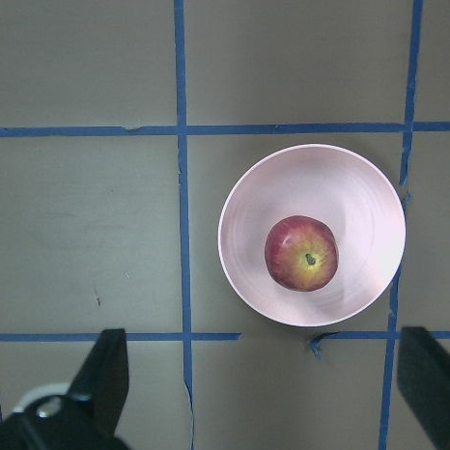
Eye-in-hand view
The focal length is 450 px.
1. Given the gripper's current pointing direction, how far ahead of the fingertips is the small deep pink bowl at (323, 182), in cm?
About 33.3 centimeters along the axis.
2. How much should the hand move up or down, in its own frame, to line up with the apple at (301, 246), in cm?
Go 3.2 centimeters down.
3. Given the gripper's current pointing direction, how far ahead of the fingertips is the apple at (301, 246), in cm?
About 26.9 centimeters along the axis.
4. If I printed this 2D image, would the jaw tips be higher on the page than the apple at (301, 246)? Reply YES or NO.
NO.
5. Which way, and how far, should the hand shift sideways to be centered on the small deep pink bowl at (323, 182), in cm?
About 8.0 centimeters right.
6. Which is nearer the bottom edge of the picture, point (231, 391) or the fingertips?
Point (231, 391) is closer to the bottom edge than the fingertips.
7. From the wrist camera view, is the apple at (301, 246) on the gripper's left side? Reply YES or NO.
NO
